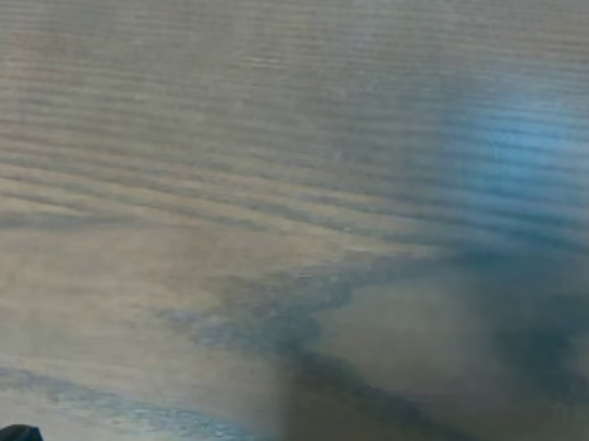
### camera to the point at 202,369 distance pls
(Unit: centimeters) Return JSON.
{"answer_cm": 20.7}

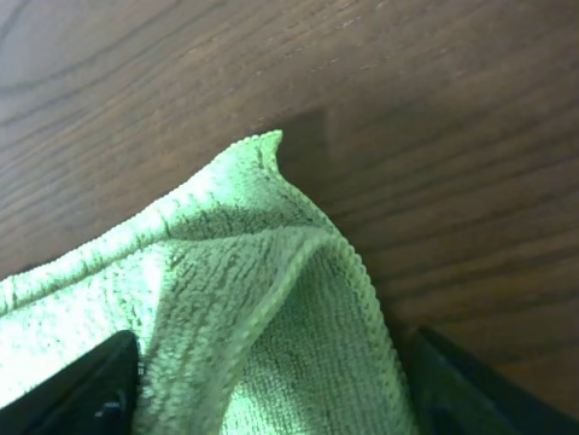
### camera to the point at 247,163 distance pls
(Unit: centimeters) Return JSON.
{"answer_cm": 11.5}

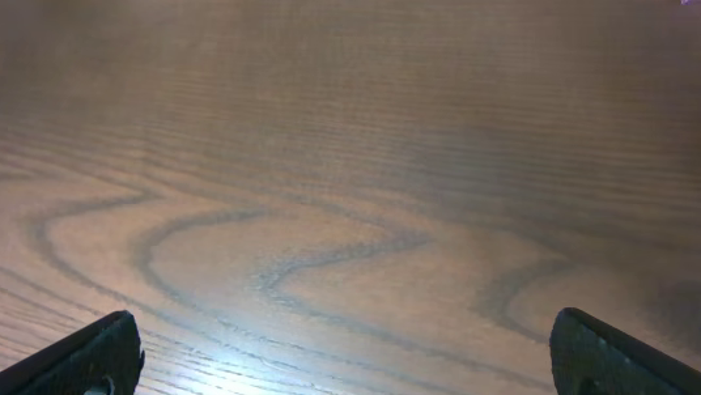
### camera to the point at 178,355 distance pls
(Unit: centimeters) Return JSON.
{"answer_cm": 27.1}

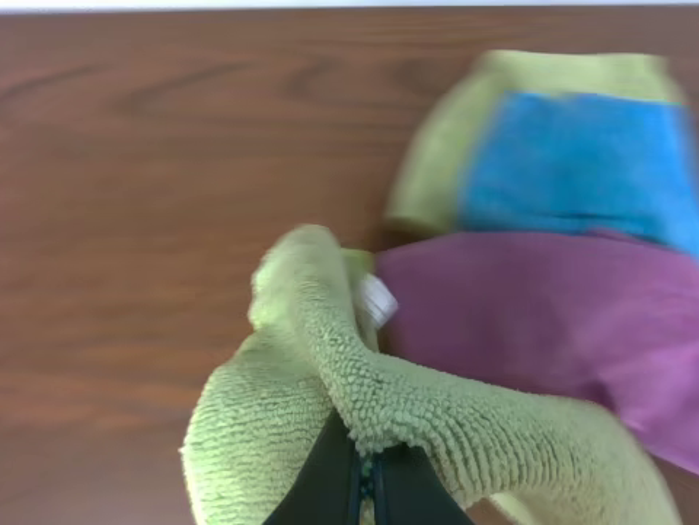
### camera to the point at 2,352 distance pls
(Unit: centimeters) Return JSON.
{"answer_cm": 30.8}

